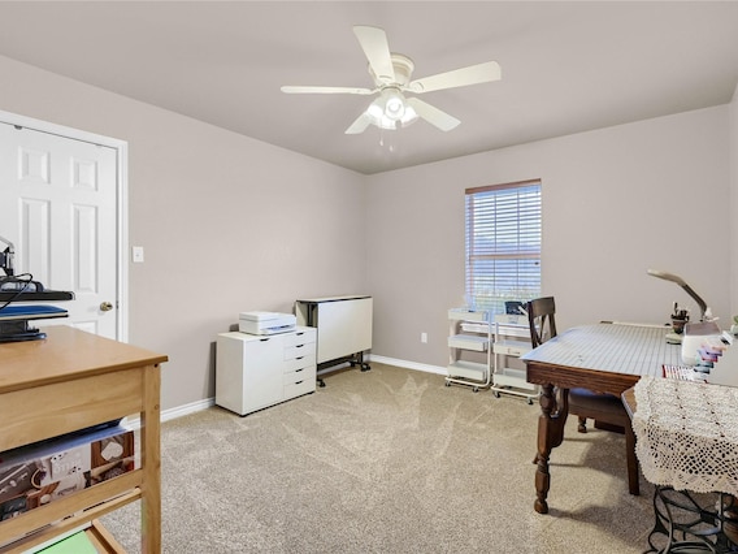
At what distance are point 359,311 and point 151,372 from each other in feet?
10.8

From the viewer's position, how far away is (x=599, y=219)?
3.19m

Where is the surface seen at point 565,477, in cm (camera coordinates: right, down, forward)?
(110, 112, 202)

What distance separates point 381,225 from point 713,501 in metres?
3.76

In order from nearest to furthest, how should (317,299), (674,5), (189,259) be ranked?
(674,5)
(189,259)
(317,299)

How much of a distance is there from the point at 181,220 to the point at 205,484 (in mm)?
2000

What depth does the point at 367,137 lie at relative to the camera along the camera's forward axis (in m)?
3.45

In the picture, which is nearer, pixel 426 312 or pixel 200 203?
pixel 200 203

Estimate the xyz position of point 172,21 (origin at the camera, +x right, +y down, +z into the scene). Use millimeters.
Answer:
(-999, -1301, 1923)

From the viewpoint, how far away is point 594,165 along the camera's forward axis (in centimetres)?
321

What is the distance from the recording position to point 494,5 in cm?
172

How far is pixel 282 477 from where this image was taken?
2090mm

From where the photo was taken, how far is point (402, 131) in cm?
332

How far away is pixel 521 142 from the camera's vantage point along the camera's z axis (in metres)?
3.53

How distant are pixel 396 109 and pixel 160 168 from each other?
1978mm

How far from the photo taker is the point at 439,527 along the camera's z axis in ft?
5.44

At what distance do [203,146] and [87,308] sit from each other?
5.07 ft

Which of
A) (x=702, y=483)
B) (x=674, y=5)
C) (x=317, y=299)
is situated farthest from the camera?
(x=317, y=299)

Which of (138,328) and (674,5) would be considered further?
(138,328)

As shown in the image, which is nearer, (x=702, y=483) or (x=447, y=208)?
(x=702, y=483)

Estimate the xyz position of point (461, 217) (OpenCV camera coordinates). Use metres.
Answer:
(1.03, -0.65, 4.02)

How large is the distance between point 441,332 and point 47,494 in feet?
11.9

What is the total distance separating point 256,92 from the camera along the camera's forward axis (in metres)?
2.66
